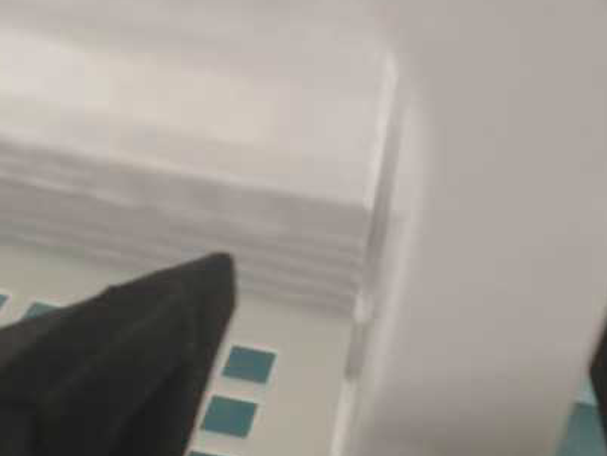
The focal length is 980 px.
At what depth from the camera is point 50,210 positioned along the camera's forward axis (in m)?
0.23

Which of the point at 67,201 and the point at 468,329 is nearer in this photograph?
the point at 468,329

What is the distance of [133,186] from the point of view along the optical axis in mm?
219

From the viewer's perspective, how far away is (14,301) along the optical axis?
22.3 cm

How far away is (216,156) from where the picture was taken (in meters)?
0.21

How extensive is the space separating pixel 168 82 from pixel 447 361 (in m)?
0.13

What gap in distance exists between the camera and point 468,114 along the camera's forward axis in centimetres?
7.6

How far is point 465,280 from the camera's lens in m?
0.08

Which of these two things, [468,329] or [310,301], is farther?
[310,301]

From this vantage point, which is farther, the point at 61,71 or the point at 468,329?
the point at 61,71

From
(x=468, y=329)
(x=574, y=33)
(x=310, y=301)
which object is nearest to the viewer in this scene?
(x=574, y=33)

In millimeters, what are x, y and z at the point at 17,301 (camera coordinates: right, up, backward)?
(-64, -16, -223)

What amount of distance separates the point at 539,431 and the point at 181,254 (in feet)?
0.47

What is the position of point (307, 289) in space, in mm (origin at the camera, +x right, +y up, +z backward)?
(1, -14, -222)

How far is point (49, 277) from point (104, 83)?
0.165ft

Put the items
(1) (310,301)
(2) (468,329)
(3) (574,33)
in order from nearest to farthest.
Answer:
(3) (574,33) < (2) (468,329) < (1) (310,301)

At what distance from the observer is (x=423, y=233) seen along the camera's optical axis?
0.08 meters

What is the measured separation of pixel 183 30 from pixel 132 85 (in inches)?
0.70

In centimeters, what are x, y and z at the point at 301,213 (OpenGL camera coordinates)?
(0.0, 0.3, -21.3)

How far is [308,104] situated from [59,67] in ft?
0.17

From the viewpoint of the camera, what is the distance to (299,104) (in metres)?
0.20

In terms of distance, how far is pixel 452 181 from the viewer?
3.12 inches

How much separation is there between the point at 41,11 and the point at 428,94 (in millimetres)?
142
